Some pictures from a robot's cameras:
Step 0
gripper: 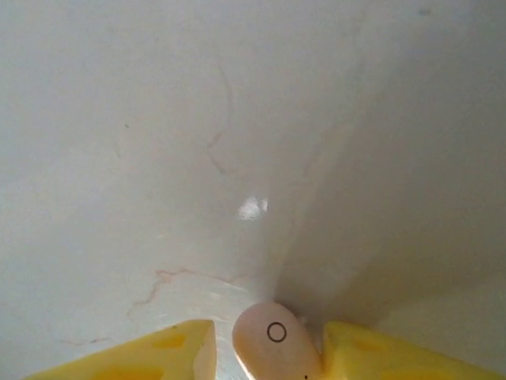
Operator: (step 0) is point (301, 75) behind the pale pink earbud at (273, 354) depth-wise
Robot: nope
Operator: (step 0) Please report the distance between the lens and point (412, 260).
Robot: about 76 millimetres
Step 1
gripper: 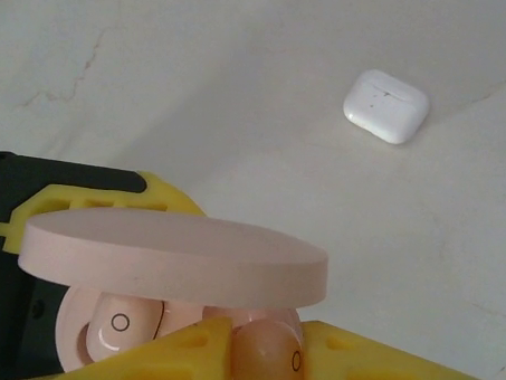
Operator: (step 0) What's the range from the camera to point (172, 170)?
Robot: about 94 millimetres
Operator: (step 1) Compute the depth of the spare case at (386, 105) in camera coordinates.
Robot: about 320 millimetres
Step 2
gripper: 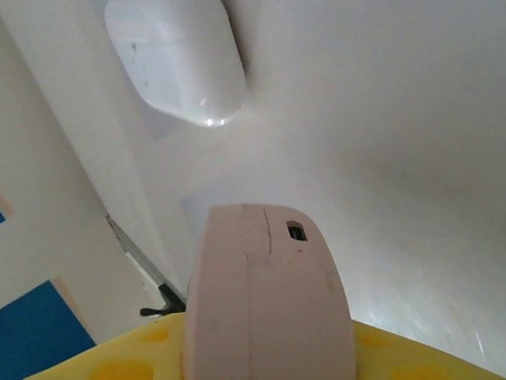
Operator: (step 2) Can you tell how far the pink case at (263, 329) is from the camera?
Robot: about 66 millimetres
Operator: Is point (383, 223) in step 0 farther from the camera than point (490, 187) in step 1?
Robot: nope
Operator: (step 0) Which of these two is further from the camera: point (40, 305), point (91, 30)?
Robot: point (40, 305)
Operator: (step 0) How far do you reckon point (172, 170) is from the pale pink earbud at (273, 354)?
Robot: about 44 millimetres
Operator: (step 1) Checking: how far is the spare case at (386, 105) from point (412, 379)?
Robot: about 279 millimetres
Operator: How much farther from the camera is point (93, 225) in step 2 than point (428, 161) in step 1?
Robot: 403 millimetres
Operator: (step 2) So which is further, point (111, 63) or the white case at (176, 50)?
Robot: point (111, 63)
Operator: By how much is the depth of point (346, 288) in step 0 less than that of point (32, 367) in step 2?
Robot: 654 millimetres
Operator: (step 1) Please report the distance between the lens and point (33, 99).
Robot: about 488 millimetres
